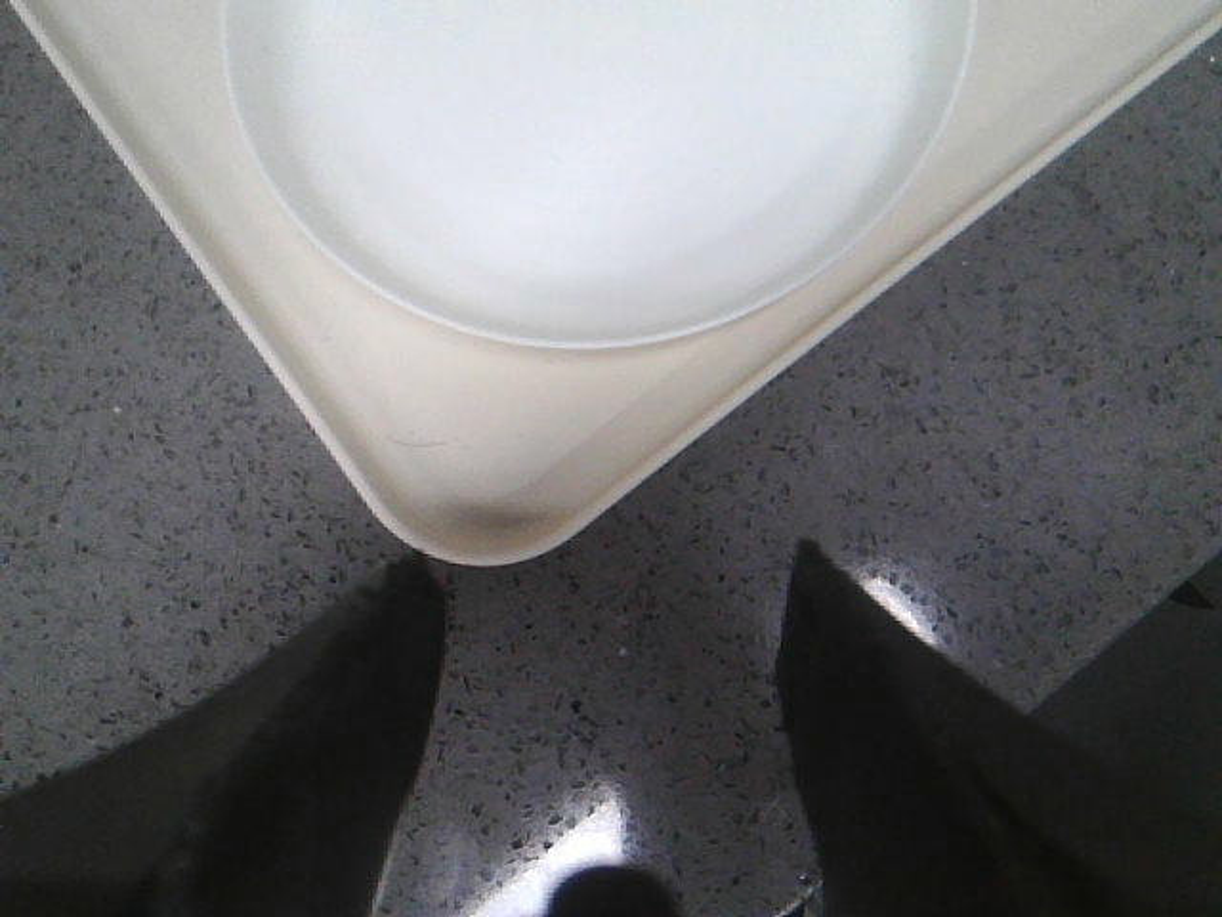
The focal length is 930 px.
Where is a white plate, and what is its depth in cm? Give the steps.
Position in the image: (562, 172)
Endpoints: (266, 173), (911, 173)
Span in the image = 911 − 266 = 645 px
Physical span ≈ 16.0 cm
Depth = focal length × physical span ÷ span in the image = 930 × 16.0 ÷ 645 = 23.1 cm
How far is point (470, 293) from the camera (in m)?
0.237
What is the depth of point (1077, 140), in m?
0.234
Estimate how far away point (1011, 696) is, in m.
0.209
